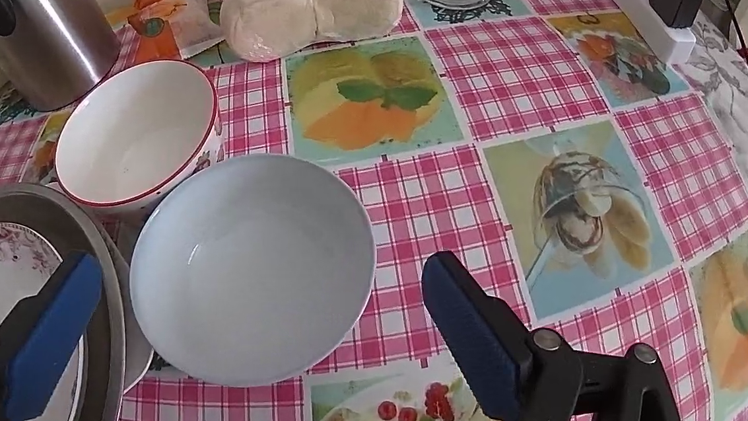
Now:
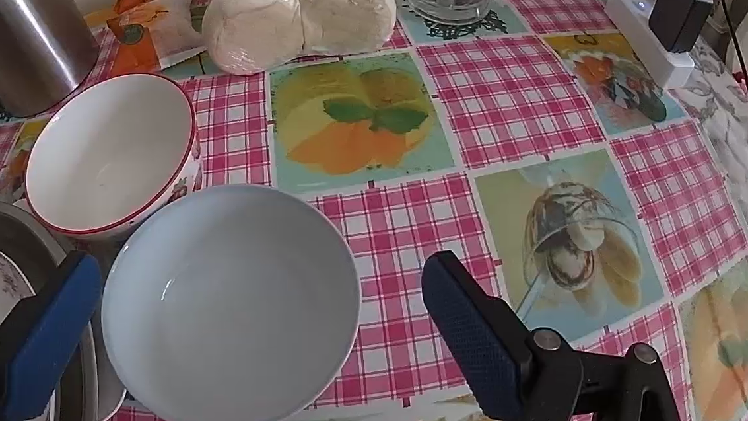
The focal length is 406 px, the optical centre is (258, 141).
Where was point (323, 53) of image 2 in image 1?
[336, 39]
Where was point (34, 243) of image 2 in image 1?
[64, 219]
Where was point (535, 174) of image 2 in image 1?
[541, 144]
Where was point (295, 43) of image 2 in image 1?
[308, 29]
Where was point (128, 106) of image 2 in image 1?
[152, 91]
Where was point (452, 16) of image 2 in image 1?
[458, 1]
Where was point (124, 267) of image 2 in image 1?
[151, 236]
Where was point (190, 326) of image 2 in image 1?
[214, 292]
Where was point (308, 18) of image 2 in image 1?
[320, 5]
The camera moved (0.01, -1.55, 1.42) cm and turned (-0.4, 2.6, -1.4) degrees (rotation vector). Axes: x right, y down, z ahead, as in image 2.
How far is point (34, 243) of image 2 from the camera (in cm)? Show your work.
In image 1: (64, 219)
Lens distortion: too large to triangulate
Estimated depth ≈ 19.4 cm
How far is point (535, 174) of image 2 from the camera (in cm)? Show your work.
In image 1: (541, 144)
Lens distortion: too large to triangulate
Estimated depth ≈ 21.5 cm
